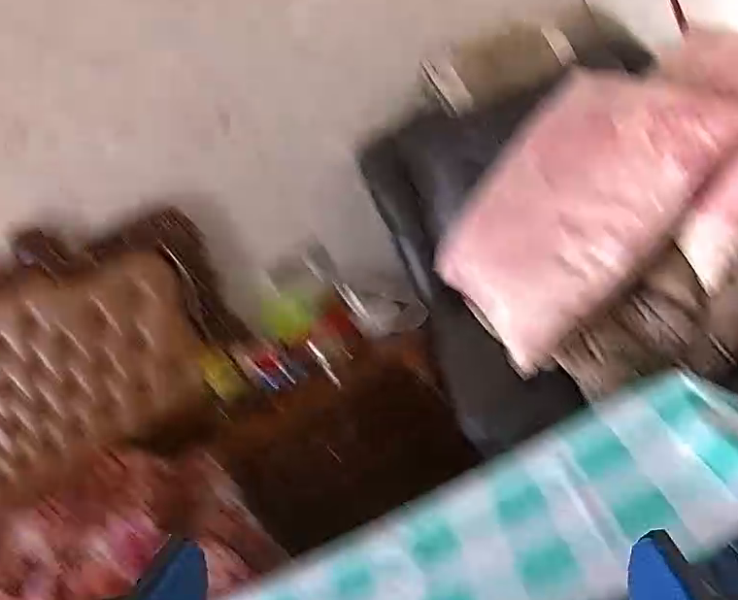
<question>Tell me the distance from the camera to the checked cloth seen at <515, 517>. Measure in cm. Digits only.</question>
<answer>64</answer>
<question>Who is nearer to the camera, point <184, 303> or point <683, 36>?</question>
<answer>point <683, 36></answer>
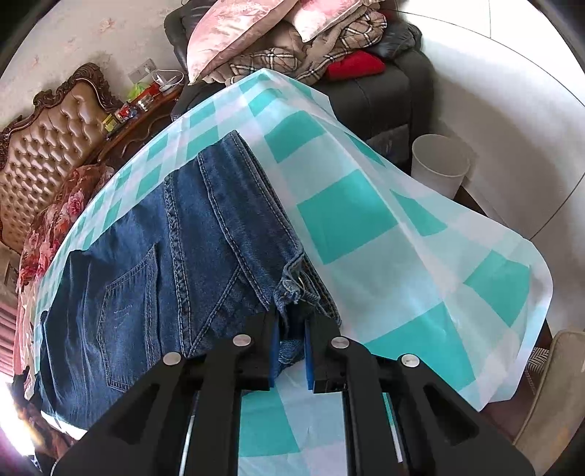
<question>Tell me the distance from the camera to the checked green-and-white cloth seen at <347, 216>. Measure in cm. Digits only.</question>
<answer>15</answer>
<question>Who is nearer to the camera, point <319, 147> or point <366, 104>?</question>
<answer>point <319, 147></answer>
